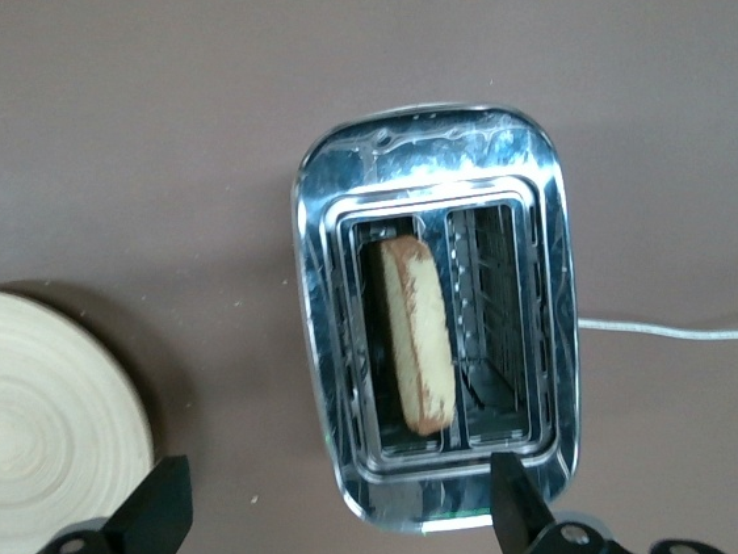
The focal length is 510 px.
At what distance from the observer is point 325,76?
1.434 feet

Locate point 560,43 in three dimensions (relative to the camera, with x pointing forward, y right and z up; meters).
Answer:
(0.432, 0.164, 0.200)

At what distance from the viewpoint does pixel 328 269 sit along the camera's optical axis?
11.18 inches

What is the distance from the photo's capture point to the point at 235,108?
441 millimetres

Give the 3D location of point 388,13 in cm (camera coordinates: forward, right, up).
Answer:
(42.9, 1.6, 22.3)

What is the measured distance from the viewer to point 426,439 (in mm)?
305

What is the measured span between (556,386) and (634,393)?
0.24 metres

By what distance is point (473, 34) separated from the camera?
43.1 cm

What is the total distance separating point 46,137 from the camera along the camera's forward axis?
44.5 centimetres

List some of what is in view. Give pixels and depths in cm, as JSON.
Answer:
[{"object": "toast", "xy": [416, 335], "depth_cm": 25.3}, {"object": "toaster", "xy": [431, 158], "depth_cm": 27.2}]

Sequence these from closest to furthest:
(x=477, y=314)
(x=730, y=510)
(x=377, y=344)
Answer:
(x=377, y=344) → (x=477, y=314) → (x=730, y=510)

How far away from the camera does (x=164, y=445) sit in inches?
19.30

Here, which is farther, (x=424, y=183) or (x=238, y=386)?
(x=238, y=386)

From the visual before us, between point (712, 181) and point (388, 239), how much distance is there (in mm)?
348

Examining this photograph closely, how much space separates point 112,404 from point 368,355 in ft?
0.93

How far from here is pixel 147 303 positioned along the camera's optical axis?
18.45 inches

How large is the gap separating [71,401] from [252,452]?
17.0 cm

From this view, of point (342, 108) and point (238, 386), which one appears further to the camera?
point (238, 386)
